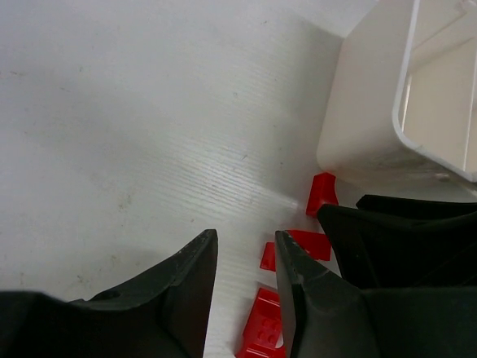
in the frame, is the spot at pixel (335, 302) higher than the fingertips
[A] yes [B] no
[B] no
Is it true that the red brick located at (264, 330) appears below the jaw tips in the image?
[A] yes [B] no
[A] yes
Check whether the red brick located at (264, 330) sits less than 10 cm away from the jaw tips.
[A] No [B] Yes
[B] Yes
